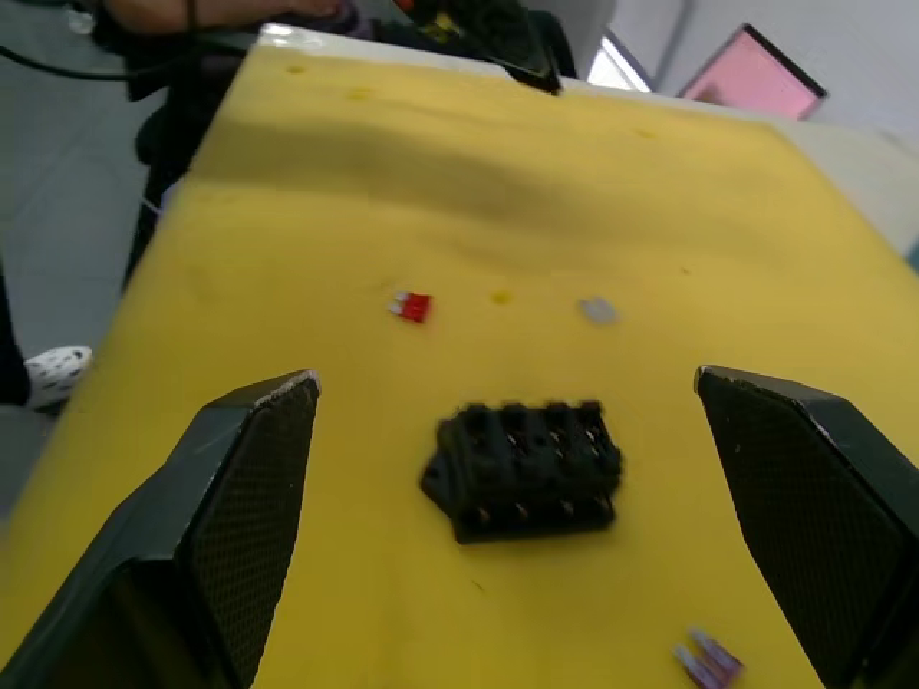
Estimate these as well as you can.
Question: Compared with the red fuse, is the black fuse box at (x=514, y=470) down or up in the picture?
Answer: down

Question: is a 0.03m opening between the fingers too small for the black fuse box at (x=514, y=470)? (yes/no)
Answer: yes

